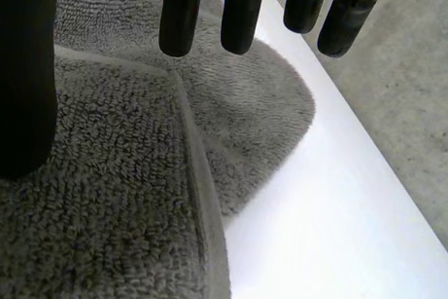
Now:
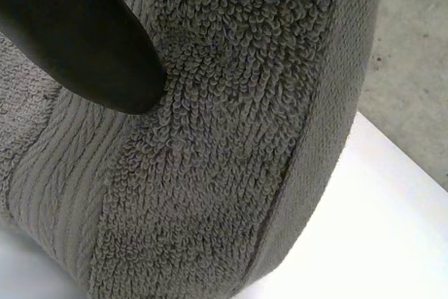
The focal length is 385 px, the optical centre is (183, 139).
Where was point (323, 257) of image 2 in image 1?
out of view
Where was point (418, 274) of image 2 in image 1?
out of view
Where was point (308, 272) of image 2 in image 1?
out of view
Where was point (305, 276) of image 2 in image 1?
out of view
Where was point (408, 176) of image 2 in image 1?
out of view
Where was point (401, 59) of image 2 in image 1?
out of view
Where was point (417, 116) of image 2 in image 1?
out of view
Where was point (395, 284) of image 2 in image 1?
out of view
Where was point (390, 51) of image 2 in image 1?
out of view
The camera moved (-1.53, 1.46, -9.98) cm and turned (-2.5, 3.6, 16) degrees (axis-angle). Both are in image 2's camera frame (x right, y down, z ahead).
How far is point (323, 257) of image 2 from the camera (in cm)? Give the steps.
In image 1: out of view, so can't triangulate
Estimated depth ~ 34.4 cm
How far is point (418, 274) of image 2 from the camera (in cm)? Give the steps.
In image 1: out of view, so can't triangulate
Estimated depth ~ 39.1 cm
